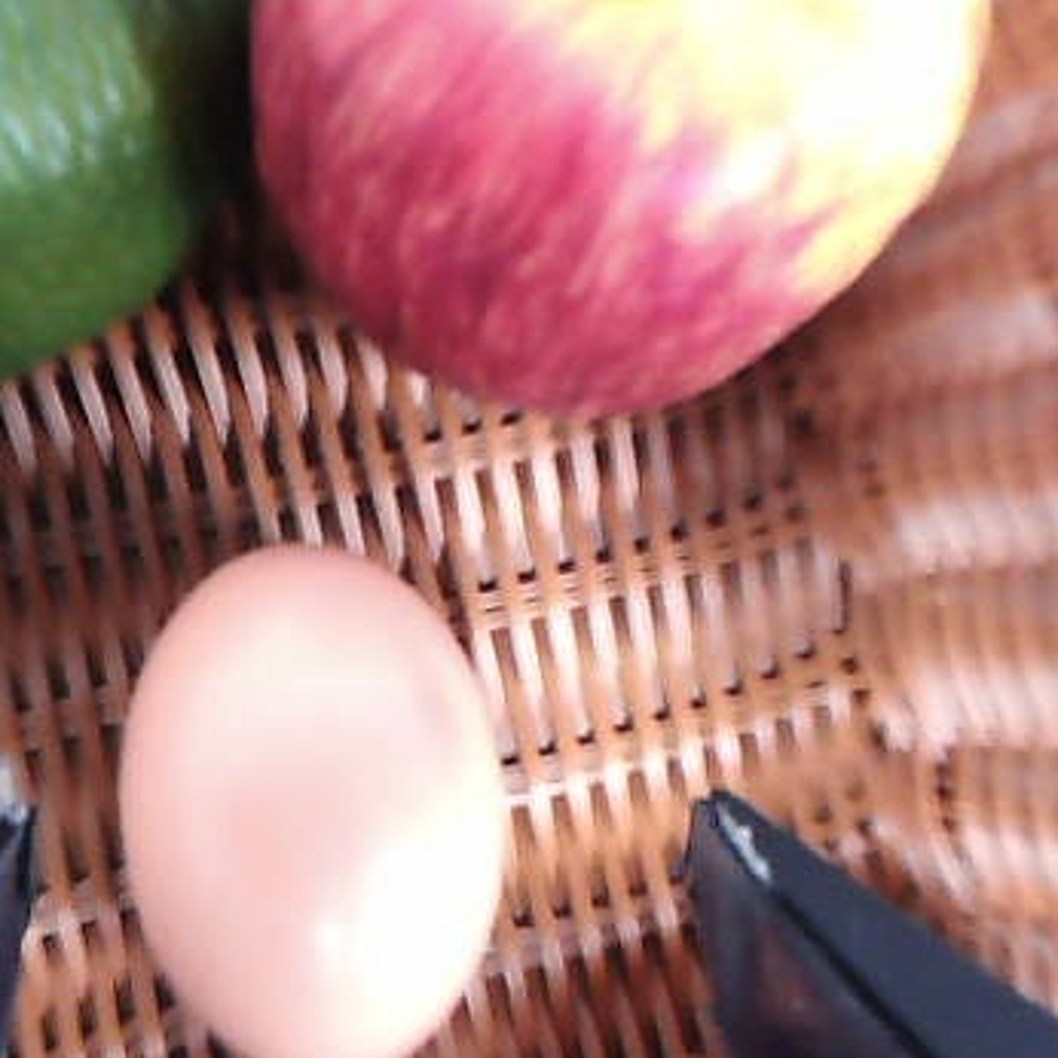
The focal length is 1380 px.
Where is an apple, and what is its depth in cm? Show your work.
Position in the image: (616, 47)
Endpoints: (255, 94), (970, 94)
Span in the image = 970 - 255 = 715 px
Actual span ≈ 6.6 cm
Depth = focal length · actual span / span in the image = 1380 · 6.6 / 715 = 12.7 cm
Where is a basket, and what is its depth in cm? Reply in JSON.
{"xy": [955, 585], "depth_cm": 17.0}
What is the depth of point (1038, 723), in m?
0.165
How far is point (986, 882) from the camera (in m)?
0.175
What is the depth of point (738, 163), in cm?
11.8
